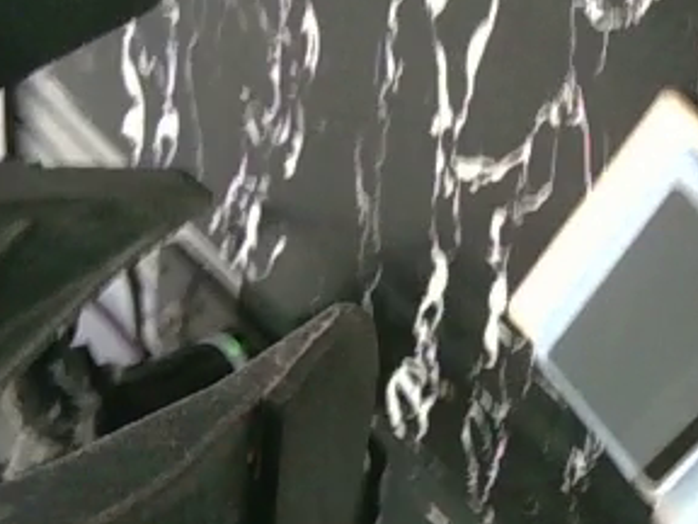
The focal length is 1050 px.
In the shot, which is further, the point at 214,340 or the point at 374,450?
the point at 214,340

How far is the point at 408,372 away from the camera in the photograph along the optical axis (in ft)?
1.419

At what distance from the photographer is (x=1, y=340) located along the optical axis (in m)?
0.253

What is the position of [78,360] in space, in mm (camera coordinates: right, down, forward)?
(-110, 41, 483)

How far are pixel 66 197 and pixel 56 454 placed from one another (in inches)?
9.92

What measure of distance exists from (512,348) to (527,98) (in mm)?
91

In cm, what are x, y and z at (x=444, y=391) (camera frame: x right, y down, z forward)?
(3.8, 5.0, 41.4)

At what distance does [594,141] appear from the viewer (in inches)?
12.49

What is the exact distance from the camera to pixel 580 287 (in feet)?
1.037

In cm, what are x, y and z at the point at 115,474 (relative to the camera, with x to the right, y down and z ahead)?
(-1.8, 1.7, 9.1)

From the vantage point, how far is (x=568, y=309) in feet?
1.057

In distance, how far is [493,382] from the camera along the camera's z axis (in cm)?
38.7

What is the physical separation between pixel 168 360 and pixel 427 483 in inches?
5.68

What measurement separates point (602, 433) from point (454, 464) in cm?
10.6

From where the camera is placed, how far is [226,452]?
95 mm

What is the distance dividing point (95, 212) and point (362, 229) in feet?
0.686

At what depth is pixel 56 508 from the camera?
82 mm

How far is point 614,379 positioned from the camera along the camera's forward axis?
31.2 centimetres

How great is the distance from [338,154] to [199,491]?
361 mm
